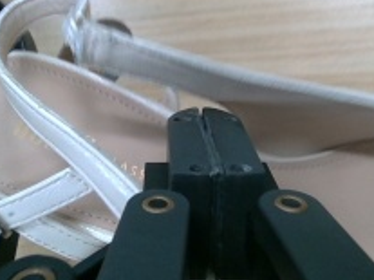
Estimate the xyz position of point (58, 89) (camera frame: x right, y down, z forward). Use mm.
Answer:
(-59, -23, 177)

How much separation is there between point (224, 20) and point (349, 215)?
0.11 m

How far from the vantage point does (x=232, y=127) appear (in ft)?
0.38

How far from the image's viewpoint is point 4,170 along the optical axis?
171 mm

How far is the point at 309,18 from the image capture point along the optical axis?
0.599 feet

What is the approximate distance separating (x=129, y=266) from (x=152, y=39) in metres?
0.17

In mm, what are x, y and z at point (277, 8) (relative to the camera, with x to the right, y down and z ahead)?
(44, -64, 190)

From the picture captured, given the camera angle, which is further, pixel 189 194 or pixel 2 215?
pixel 2 215

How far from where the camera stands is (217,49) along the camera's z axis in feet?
0.63

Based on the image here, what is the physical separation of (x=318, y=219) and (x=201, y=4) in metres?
0.16

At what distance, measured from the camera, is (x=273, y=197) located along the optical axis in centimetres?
7.7

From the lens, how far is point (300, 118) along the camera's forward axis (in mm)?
165

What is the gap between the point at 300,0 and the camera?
0.19 metres

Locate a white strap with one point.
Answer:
(257, 89)

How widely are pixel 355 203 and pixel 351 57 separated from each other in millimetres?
63

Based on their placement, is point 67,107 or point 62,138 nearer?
point 62,138

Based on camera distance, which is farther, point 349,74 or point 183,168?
point 349,74

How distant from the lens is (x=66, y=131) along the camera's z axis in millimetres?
133
